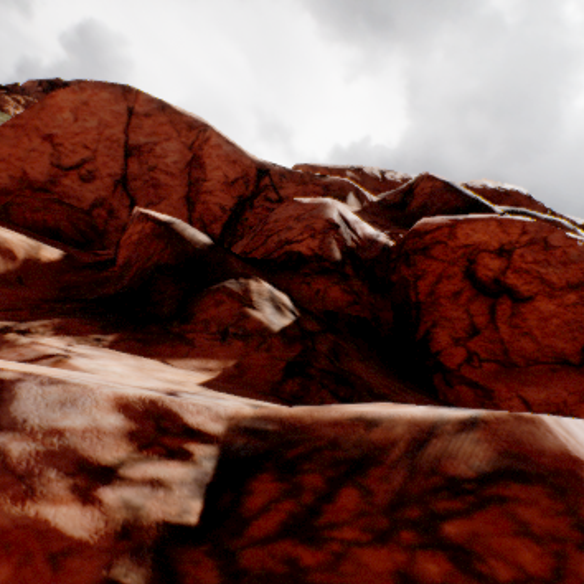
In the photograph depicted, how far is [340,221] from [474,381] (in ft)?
24.5

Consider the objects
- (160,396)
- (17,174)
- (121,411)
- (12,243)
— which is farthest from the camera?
(17,174)

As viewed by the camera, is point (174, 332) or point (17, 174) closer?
point (174, 332)

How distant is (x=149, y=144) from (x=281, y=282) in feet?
47.4

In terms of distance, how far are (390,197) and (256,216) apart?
8.72 metres

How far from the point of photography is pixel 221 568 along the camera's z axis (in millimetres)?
3677

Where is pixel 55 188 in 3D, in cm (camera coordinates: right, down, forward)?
(-1126, -493, 2441)

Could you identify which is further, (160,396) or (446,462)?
(160,396)

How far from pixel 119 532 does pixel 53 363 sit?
4989mm

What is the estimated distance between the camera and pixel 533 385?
12582mm

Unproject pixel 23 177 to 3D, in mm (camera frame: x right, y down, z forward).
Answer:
(-12631, -5428, 24112)

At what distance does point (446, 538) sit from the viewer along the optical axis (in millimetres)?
3597

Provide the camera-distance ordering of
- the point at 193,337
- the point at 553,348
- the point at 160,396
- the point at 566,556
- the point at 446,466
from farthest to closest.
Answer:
the point at 553,348, the point at 193,337, the point at 160,396, the point at 446,466, the point at 566,556

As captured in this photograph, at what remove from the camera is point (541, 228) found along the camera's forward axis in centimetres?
1411

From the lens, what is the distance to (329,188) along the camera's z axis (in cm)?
2327

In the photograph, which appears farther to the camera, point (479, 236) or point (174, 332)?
point (479, 236)

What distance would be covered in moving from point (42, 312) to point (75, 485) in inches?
364

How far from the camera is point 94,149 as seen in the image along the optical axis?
83.3 ft

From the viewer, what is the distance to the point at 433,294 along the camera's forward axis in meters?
14.3

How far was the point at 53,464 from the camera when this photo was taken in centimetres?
398

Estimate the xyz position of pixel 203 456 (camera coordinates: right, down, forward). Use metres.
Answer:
(-0.78, 1.43, 4.68)

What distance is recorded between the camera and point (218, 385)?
8.78 metres

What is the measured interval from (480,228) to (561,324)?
3.08 m
